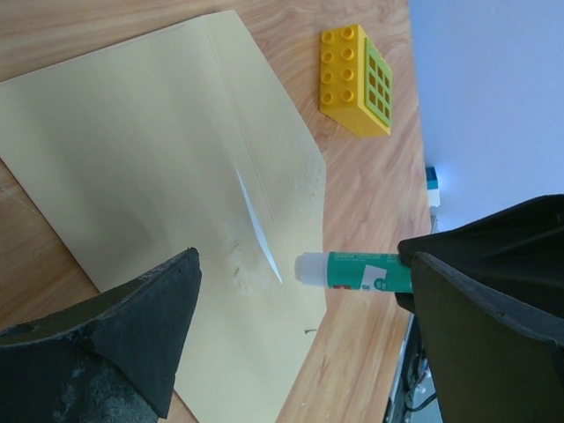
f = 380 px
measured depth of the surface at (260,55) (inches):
8.9
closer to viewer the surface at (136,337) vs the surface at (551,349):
surface at (551,349)
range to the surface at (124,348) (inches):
3.5
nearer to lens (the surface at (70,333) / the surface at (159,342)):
surface at (70,333)
